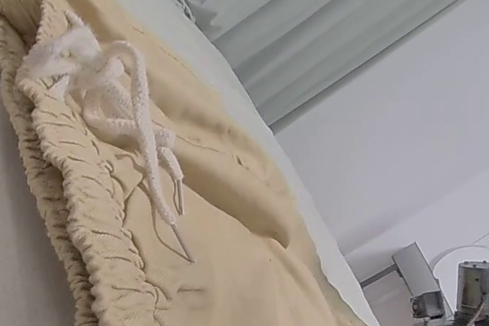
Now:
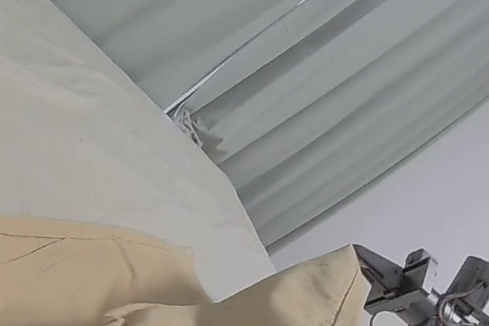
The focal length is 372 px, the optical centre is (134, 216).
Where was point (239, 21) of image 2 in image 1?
out of view
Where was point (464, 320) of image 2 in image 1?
moved
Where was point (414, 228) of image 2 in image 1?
[411, 110]
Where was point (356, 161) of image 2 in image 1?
[353, 40]
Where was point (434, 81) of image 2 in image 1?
out of view
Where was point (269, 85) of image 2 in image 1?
out of view
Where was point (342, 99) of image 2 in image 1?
out of view
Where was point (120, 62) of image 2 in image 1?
out of view
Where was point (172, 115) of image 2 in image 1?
out of view
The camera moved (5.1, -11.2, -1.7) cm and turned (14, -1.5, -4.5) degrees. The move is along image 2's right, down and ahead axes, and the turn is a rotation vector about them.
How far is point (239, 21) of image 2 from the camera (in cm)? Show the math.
Match in image 1: out of view, so can't triangulate
Depth by eye ≈ 118.2 cm
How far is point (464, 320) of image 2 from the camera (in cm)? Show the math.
Match in image 1: it moved, so can't triangulate
Depth by eye ≈ 35.4 cm
